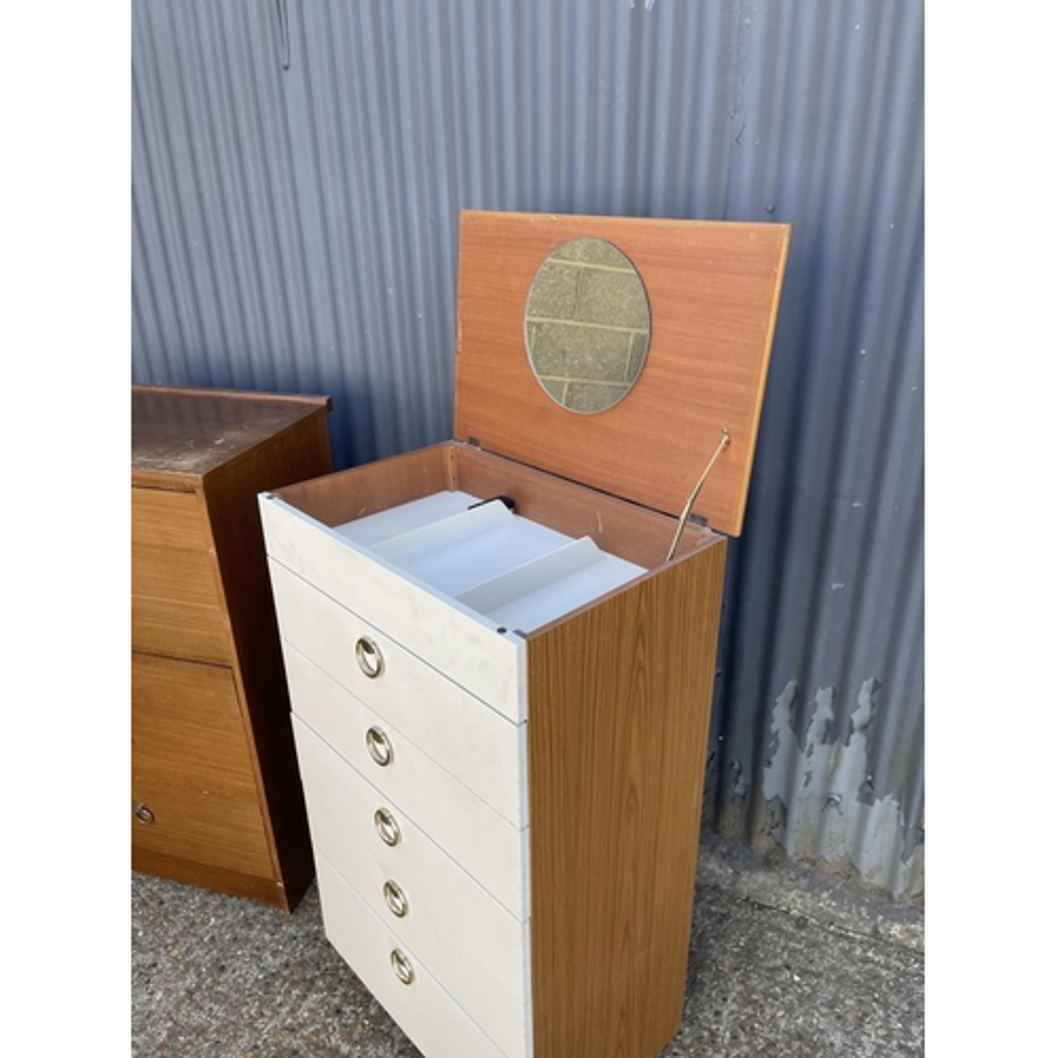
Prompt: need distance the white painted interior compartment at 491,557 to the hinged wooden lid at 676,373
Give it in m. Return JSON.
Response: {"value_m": 0.43}

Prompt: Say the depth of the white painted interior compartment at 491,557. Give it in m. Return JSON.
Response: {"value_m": 1.89}

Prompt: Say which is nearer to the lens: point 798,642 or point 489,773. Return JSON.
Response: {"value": "point 489,773"}

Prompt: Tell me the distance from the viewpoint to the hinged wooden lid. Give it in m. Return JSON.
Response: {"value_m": 1.77}

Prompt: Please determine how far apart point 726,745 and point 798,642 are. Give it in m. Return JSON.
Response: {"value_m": 0.33}

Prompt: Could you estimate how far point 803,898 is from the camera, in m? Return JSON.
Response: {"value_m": 2.47}

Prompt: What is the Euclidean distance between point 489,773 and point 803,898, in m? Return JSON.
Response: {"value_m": 1.15}

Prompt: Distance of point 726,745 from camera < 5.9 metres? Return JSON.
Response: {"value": true}

